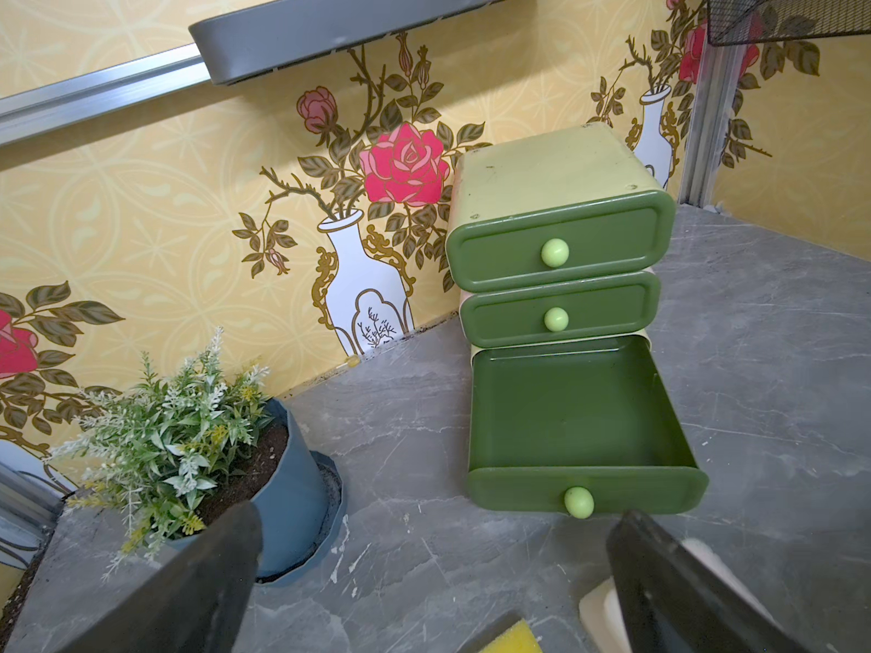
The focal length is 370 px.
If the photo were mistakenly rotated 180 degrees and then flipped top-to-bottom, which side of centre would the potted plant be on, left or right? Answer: right
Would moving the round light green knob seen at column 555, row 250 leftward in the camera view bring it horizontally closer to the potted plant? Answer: yes
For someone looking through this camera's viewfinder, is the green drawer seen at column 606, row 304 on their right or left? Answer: right
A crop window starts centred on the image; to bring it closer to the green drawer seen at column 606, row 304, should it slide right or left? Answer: right
